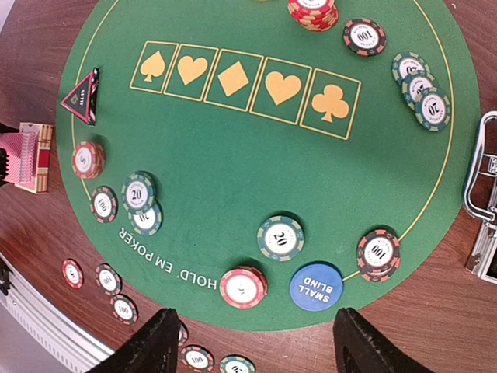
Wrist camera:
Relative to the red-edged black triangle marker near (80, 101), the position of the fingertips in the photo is lower.
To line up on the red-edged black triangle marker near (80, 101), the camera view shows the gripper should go up.
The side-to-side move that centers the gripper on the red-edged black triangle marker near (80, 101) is 20.2 centimetres to the left.
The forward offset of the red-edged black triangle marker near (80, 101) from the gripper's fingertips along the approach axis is 20.4 centimetres.
